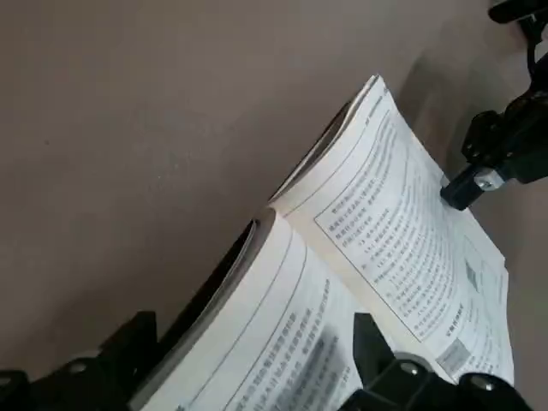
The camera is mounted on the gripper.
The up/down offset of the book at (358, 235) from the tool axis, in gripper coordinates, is 0.030 meters up.
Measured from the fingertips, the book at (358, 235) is 0.081 meters away.
